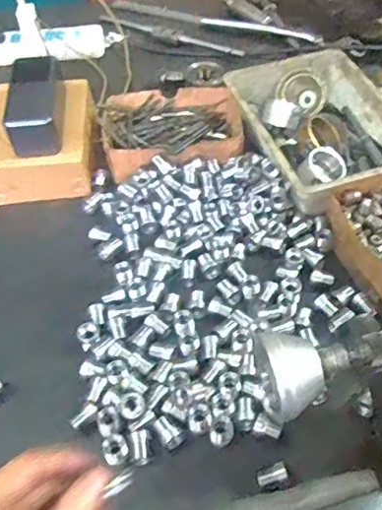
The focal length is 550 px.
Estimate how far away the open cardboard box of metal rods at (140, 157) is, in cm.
70.4
